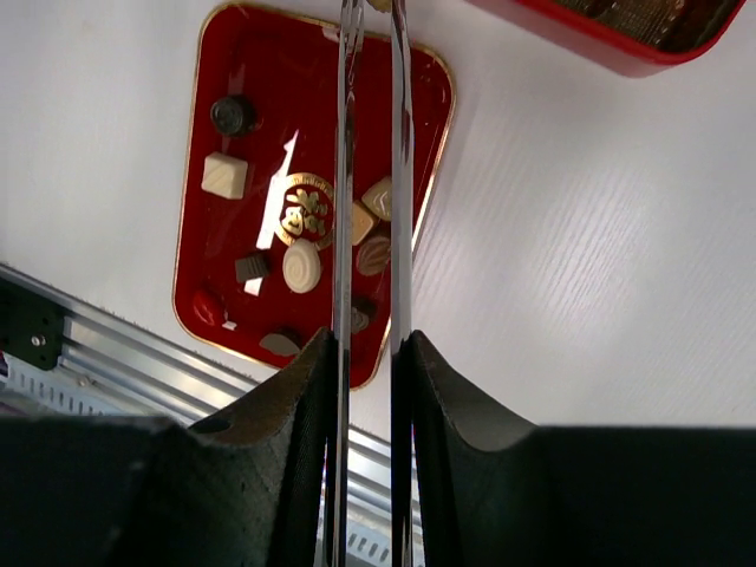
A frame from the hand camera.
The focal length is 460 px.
Q1. sideways offset the tray seen at 268,56 vs gripper
Measure in millimetres. Just the number. Count right as positive.
A1. -70

Q2. How far forward, along the gripper's axis, is the chocolate seen at 373,254 from the tips of the jaws? Measure in millimetres. Just the number.
A2. 130

Q3. Is the gripper going to be short of the tray seen at 268,56 even after moving 99mm in the direction it points? (yes/no)
A3. yes

